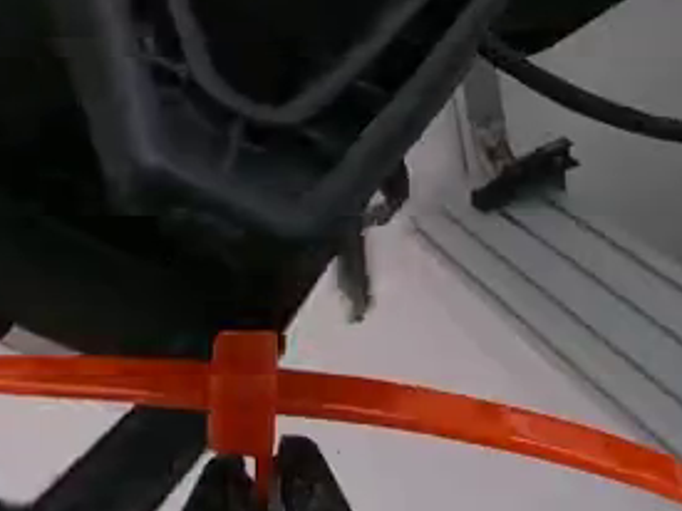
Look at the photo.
Q: Please compute the straight-line distance between the point at (527, 207) and the point at (546, 18). Report lengths in cm.
A: Best guess: 66.6 centimeters.
Q: Is the point at (546, 18) or is the point at (616, 239) the farther one from the camera?
A: The point at (616, 239).
Q: Depth to the point at (527, 207), please. Report lengths in cm.
A: About 89.1 centimeters from the camera.
Q: camera to the point at (598, 83) distance pls
Report lengths in cm.
A: Around 101.2 centimeters.
Q: Estimate the camera's range to the point at (489, 254). Report lengths in cm.
A: That's 85.3 centimeters.
Q: Distance from camera: which is greater, the point at (613, 264) or the point at (472, 130)?
A: My answer is the point at (472, 130).
